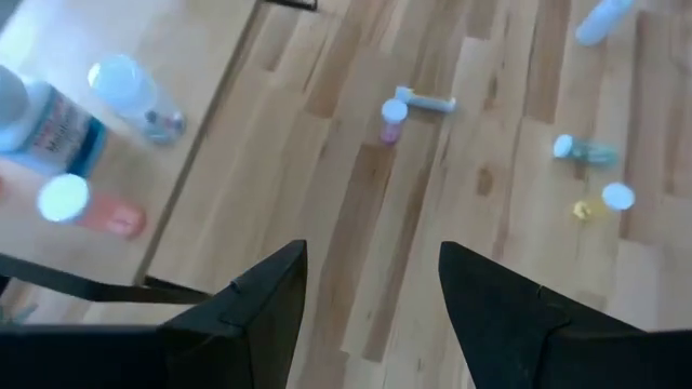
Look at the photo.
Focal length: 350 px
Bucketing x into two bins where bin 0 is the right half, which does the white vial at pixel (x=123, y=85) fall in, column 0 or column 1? column 1
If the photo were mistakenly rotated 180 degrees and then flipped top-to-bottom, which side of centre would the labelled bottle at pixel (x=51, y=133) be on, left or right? right
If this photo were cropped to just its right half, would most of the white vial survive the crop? no
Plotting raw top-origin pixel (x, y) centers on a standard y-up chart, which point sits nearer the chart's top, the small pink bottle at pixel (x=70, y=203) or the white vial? the small pink bottle
